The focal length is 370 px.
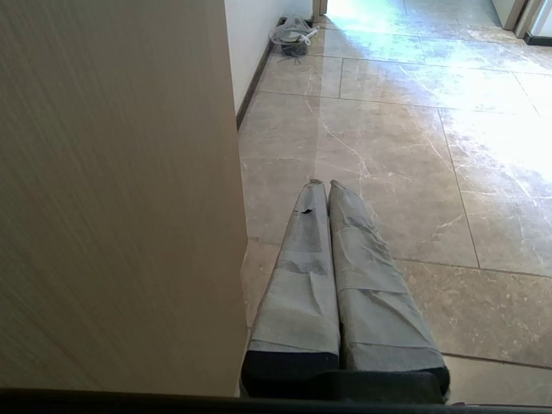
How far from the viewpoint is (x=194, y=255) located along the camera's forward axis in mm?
440

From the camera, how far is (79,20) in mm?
213

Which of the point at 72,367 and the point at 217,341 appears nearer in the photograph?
the point at 72,367

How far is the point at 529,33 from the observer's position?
200.9 cm

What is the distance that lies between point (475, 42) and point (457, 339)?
1856 millimetres

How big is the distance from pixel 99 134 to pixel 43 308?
0.107m

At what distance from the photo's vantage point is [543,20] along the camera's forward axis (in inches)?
76.14

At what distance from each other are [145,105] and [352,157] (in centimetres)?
107.0

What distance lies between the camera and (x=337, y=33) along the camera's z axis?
2.112 metres

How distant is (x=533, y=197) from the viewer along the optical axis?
3.768ft

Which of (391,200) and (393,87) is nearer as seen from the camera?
(391,200)

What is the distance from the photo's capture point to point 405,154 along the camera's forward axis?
1310 mm

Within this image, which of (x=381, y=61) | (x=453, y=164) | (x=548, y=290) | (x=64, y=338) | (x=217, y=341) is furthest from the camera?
(x=381, y=61)

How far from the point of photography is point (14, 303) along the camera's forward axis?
0.185 m

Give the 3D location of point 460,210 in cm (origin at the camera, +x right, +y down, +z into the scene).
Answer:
(56.0, 1.0, 111.2)

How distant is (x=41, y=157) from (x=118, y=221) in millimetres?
85

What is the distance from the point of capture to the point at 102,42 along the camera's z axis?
0.234 m

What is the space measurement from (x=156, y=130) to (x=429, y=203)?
3.263ft

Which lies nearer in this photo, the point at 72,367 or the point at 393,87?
the point at 72,367

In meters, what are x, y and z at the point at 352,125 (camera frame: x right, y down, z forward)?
(0.296, -0.312, 1.435)

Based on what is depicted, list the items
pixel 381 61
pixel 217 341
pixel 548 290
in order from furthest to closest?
pixel 381 61
pixel 548 290
pixel 217 341

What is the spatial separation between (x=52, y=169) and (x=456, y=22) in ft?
8.653

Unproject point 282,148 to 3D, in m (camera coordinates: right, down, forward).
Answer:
(0.024, -0.208, 1.332)
